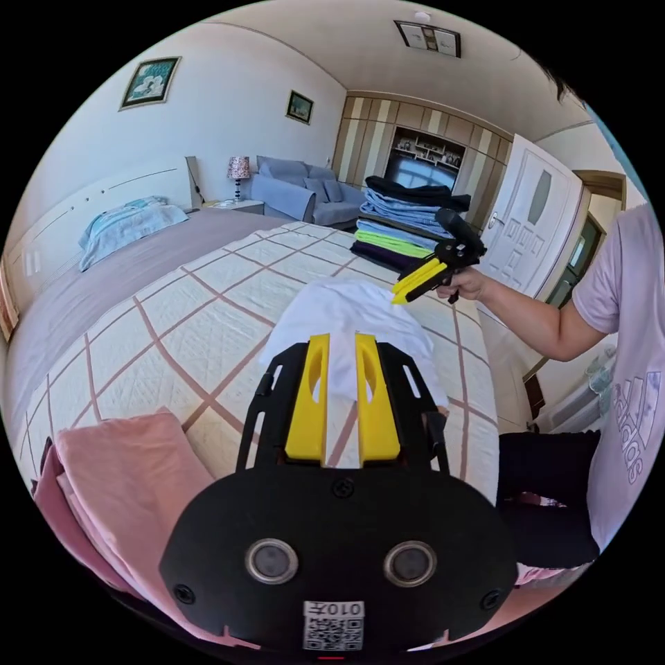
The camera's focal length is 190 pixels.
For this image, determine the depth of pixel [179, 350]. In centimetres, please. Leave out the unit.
27.1
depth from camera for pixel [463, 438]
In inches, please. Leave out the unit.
9.5
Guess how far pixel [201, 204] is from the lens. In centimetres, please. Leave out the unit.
124.6
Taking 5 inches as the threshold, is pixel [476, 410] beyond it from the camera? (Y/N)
Y
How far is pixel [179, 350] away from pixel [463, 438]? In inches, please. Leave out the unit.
19.3
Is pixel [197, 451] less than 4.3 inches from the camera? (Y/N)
N
